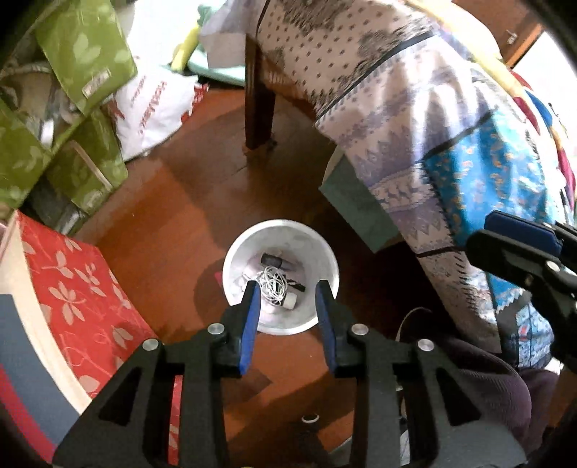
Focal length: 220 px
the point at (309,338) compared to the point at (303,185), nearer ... point at (309,338)
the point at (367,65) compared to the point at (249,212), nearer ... point at (367,65)
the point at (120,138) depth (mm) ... 479
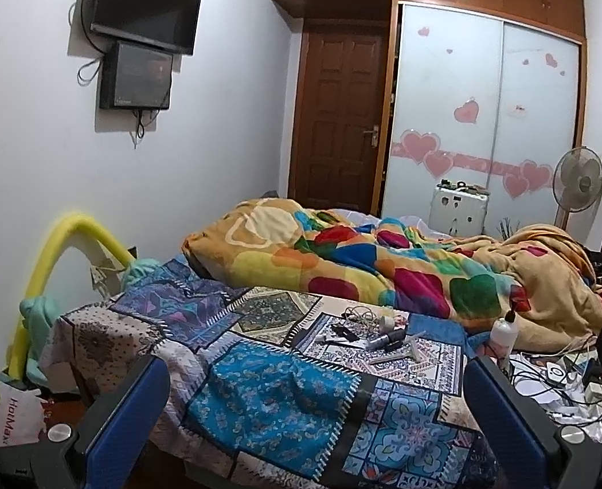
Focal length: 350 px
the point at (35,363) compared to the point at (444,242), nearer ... point at (35,363)
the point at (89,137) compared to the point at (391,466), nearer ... point at (391,466)
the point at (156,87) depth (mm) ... 1441
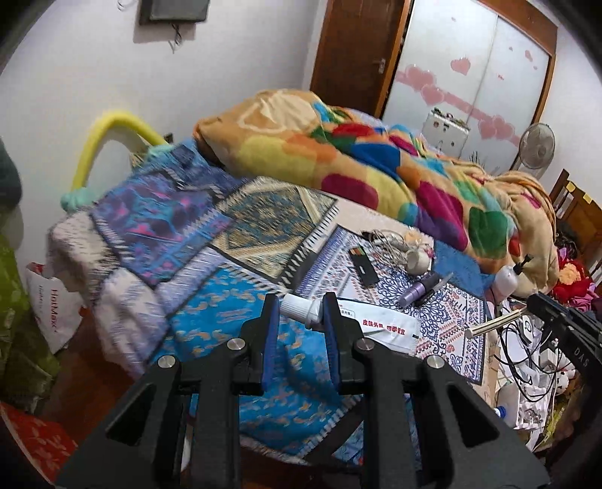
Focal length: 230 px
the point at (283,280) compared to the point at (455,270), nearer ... point at (283,280)
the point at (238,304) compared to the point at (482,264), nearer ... point at (238,304)
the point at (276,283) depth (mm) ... 309
